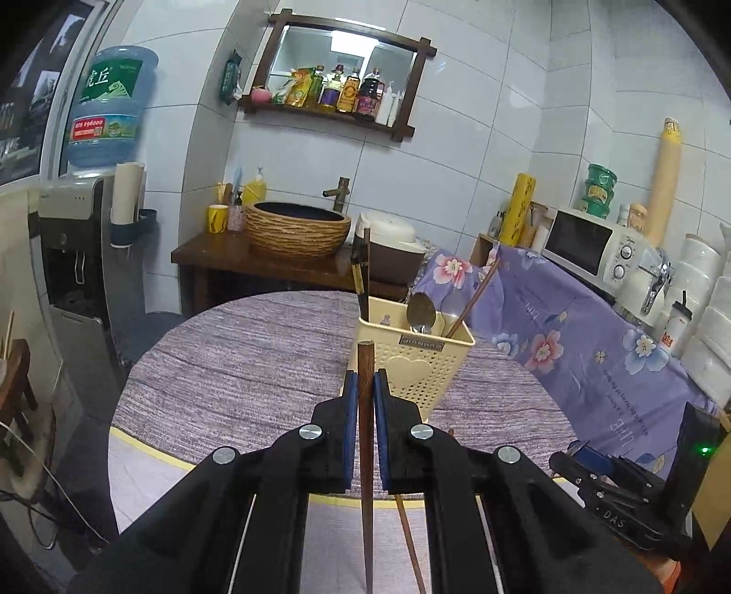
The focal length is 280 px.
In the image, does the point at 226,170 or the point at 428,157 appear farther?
the point at 428,157

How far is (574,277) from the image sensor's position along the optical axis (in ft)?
2.813

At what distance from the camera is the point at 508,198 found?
4.221 feet

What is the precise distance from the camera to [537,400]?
1.560ft

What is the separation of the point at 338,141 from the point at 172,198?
28.48 inches

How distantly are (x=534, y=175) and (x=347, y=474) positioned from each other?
5.269ft

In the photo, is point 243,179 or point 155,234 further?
point 243,179

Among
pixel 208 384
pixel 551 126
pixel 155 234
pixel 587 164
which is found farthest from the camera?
pixel 551 126

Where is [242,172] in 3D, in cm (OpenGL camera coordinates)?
(-54.8, 59.3, -104.9)

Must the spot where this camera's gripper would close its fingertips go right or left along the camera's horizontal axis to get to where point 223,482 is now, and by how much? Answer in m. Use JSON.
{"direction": "left", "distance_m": 0.036}

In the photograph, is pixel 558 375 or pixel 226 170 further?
pixel 226 170

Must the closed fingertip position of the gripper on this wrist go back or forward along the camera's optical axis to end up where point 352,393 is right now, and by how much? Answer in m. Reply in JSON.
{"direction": "back", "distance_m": 0.031}

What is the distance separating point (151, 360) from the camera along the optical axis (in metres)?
0.334

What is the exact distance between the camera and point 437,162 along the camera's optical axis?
1165 millimetres

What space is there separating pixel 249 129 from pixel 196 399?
1.146 m

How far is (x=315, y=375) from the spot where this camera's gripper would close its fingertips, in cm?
31.5

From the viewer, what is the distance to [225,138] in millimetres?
911

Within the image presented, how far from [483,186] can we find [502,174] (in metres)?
0.142

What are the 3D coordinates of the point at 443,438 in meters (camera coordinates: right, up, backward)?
(0.021, -0.036, -0.069)

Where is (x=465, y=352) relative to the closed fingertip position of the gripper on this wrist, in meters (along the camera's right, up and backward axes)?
(0.118, -0.019, -0.186)

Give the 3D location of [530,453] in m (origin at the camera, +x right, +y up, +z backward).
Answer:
(0.261, -0.233, -0.346)

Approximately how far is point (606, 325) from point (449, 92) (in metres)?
1.184

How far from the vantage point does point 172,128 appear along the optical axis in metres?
0.591

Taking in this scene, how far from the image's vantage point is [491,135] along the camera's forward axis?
111.9cm

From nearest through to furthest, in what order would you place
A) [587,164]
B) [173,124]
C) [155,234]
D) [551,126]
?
1. [173,124]
2. [155,234]
3. [587,164]
4. [551,126]

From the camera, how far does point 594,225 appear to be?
74.9 cm

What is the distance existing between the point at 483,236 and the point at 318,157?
2.915ft
